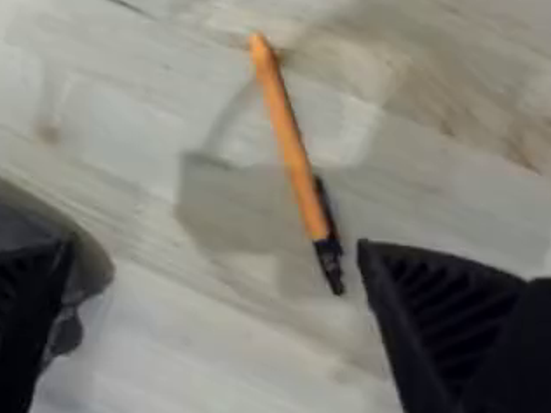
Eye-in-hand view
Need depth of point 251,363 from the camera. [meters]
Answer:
It's about 0.376 m away.
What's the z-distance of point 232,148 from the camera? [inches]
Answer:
Around 13.7 in.
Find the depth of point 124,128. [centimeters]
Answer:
That's 35.1 cm.
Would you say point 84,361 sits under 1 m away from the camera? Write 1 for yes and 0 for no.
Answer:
1
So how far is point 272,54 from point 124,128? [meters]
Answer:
Roughly 0.092 m in a straight line.
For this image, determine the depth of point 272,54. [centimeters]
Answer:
The camera is 33.3 cm from point 272,54.
